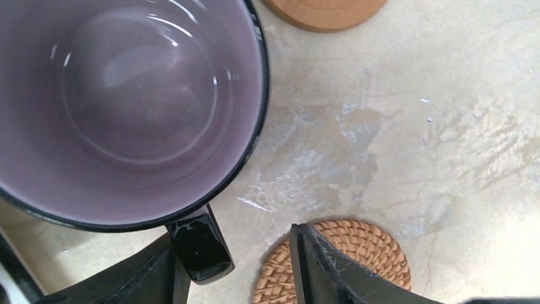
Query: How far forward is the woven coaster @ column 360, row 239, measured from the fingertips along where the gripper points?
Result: The approach depth from the fingertips to the woven coaster @ column 360, row 239 is about 0.032 metres.
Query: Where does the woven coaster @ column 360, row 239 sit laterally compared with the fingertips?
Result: Relative to the jaws, the side-to-side position of the woven coaster @ column 360, row 239 is 0.068 metres right.
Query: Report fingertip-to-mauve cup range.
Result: The Euclidean distance from the gripper fingertips to the mauve cup is 0.103 metres.
